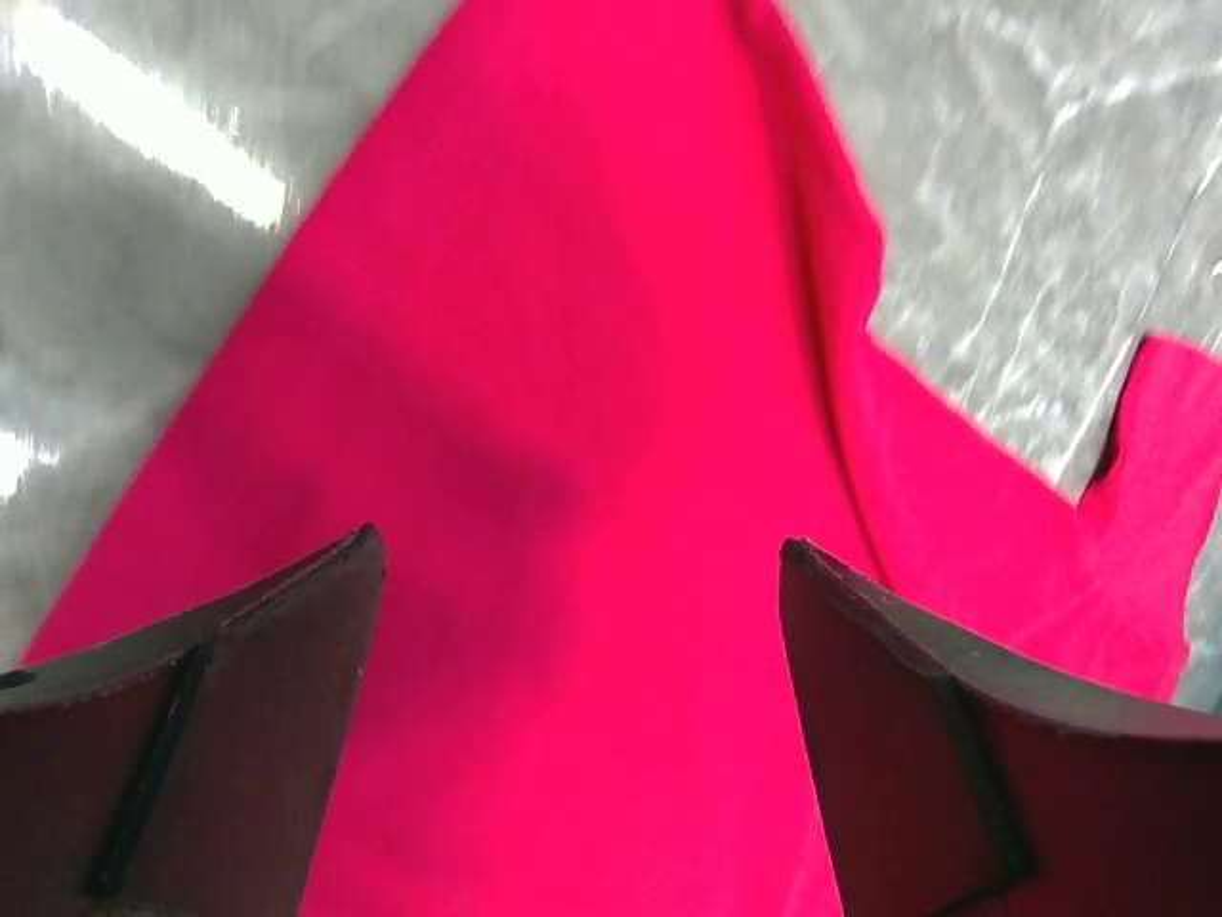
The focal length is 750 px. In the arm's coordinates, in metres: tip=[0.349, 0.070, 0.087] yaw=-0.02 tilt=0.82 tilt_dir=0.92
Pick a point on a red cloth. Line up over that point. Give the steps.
Red cloth: pixel (558, 342)
Where the gripper would land: (452, 471)
Offset right in the picture: about 0.033 m
Offset up in the picture: about 0.034 m
Picture right, in the arm's axes = (cos(yaw), sin(yaw)) = (cos(-0.02), sin(-0.02)) = (1.000, -0.020)
Picture up, in the arm's axes = (-sin(yaw), cos(yaw)) = (0.020, 1.000)
Move = offset right * picture right + offset up * picture up = 0.033 * (1.000, -0.020) + 0.034 * (0.020, 1.000) = (0.034, 0.033) m
New position = tip + move = (0.349, 0.070) + (0.034, 0.033) = (0.383, 0.103) m
Distance to move = sqrt(0.034^2 + 0.033^2) = 0.047 m
Already lined up (within 0.02 m)? 0.047 >= 0.02, so no
